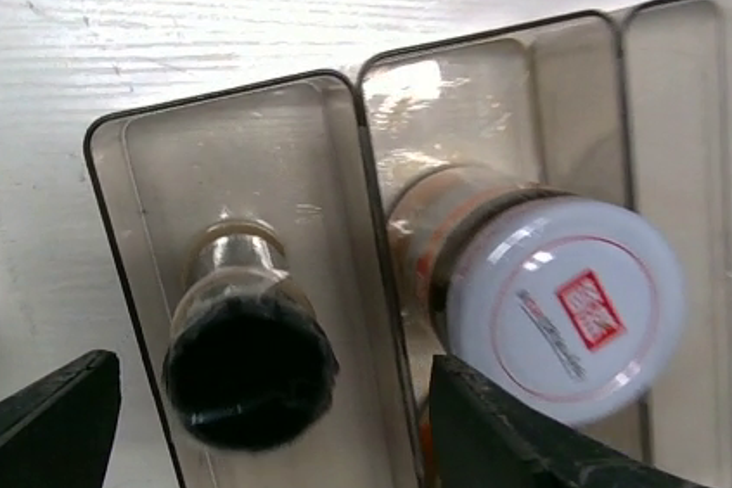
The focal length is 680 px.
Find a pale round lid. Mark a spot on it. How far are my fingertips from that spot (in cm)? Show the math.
Where the fingertips would meet: at (270, 368), depth ≈ 14.9 cm
Pale round lid: at (568, 286), depth ≈ 17.3 cm
Forward = object depth - fingertip depth = 17.3 - 14.9 = 2.4 cm
Right of the fingertips ≈ 7.5 cm
Down from the fingertips ≈ -1.8 cm
Straight-line distance = sqrt(forward^2 + right^2 + down^2) = sqrt(2.4^2 + 7.5^2 + (-1.8)^2) = 8.1 cm
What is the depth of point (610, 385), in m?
0.181
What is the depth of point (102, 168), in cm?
25.0
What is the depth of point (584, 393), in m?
0.181
